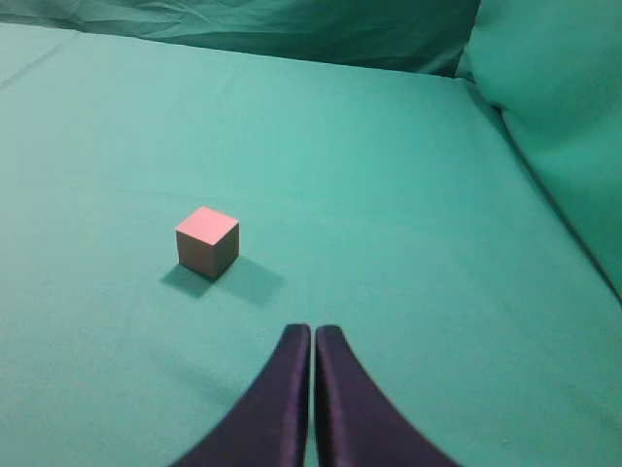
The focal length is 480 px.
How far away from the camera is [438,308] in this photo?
1.008 ft

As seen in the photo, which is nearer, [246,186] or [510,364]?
[510,364]

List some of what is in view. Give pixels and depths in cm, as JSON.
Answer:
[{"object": "cube block", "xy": [206, 241], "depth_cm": 29.3}]

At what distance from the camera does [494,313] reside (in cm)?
30.9

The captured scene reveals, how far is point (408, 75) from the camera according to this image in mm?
643

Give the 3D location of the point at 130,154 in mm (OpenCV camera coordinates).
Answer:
(-158, -53, 416)

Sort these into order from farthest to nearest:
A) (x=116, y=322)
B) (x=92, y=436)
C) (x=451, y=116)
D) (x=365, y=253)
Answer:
1. (x=451, y=116)
2. (x=365, y=253)
3. (x=116, y=322)
4. (x=92, y=436)

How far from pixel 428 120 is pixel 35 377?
1.446 ft

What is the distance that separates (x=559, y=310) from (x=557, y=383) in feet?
0.198

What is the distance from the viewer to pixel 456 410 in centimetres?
25.2

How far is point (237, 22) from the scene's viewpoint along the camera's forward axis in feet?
2.203

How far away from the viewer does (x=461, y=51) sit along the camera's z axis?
678 mm

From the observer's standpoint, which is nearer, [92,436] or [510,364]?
[92,436]

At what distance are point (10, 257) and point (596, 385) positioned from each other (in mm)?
359

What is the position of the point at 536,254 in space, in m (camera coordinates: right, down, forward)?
(0.168, 0.029, 0.360)

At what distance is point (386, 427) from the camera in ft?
0.241

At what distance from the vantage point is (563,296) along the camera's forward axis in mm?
327

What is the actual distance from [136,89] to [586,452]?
50.1 cm
